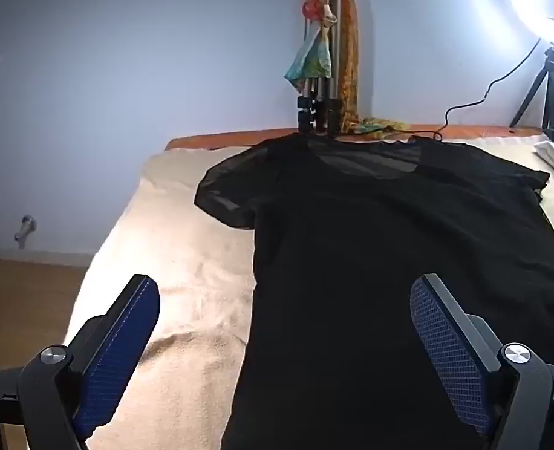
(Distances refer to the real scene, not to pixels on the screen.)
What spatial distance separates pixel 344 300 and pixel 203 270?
14.4 cm

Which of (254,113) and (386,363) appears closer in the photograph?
(386,363)

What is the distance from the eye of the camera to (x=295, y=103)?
649mm

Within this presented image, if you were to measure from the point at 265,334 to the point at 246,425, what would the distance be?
0.083 metres

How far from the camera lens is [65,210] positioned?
0.810m

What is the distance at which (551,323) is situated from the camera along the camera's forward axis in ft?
0.850

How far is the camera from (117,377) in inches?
3.34

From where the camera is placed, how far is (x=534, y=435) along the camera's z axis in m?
0.049

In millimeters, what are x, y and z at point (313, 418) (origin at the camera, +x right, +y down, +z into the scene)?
(24, 137, 233)

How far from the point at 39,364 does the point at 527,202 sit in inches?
20.24

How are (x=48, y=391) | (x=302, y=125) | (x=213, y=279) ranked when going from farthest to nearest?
1. (x=302, y=125)
2. (x=213, y=279)
3. (x=48, y=391)

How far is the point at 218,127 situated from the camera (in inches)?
26.79

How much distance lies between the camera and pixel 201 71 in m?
0.614

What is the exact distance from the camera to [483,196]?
42.4 cm

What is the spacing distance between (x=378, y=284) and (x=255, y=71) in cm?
45.1

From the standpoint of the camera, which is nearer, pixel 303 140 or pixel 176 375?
pixel 176 375

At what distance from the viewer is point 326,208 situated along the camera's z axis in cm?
43.3

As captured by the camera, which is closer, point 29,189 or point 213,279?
point 213,279

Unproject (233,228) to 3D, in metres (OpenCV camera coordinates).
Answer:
(-0.050, 0.005, 0.428)

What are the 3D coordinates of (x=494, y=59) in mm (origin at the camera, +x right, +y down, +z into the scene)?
(425, -308, 573)

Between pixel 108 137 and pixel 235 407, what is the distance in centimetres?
62.9

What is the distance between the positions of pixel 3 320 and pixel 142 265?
0.702m

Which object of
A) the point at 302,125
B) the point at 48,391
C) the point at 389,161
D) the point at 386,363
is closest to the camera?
the point at 48,391
